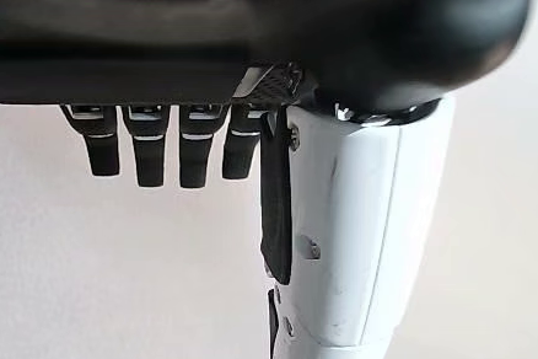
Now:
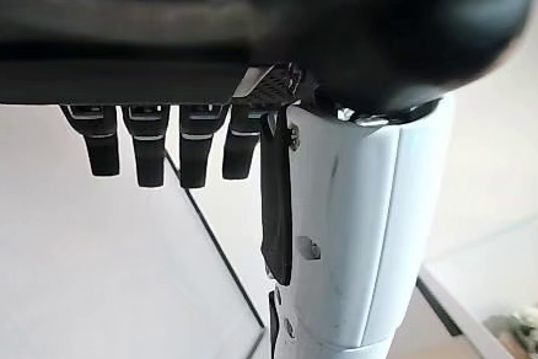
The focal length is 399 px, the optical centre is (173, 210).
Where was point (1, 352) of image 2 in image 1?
[85, 357]
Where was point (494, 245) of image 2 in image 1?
out of view
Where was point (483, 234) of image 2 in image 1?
out of view
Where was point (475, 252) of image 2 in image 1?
out of view
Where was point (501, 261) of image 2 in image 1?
out of view
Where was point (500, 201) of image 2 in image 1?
out of view
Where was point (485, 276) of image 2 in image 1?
out of view
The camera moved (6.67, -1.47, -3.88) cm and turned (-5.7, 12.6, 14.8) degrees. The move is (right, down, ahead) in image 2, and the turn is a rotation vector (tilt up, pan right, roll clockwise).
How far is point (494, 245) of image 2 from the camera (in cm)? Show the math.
In image 1: out of view, so can't triangulate
Estimated depth: about 142.6 cm
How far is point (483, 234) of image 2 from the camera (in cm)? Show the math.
In image 1: out of view, so can't triangulate
Estimated depth: about 142.8 cm
